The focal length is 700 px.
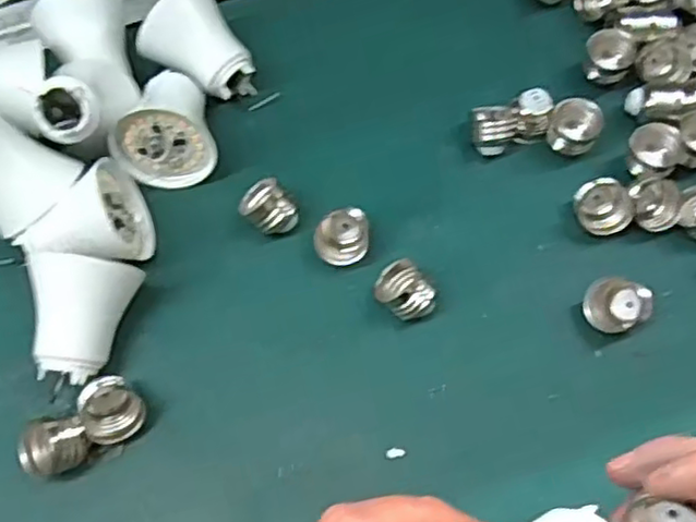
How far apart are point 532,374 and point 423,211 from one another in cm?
10.6

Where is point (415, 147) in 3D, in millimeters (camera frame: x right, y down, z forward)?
(39, -65, 409)

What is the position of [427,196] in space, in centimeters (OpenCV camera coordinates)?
(4.5, -3.6, 39.4)

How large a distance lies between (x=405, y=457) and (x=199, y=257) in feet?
0.48

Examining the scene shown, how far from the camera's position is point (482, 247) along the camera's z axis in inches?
14.77

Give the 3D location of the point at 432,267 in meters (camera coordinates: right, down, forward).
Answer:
(0.045, 0.004, 0.370)

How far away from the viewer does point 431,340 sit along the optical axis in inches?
13.82

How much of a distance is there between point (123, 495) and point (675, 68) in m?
0.38

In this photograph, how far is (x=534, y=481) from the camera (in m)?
0.33

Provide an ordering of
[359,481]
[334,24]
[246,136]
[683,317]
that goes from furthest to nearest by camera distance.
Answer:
1. [334,24]
2. [246,136]
3. [683,317]
4. [359,481]

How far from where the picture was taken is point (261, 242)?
0.37m

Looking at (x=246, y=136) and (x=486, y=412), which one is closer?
(x=486, y=412)

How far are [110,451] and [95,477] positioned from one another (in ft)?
0.04

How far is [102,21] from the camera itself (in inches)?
15.74

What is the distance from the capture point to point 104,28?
0.40 metres

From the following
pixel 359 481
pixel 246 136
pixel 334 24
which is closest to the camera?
pixel 359 481

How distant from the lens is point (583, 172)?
390 millimetres

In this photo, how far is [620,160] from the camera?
38.6 centimetres

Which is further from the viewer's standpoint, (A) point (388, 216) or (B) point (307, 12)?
(B) point (307, 12)

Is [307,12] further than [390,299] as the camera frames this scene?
Yes

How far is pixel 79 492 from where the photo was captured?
1.063ft

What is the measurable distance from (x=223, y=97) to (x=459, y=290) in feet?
0.56

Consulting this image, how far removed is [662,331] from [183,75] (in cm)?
29.1
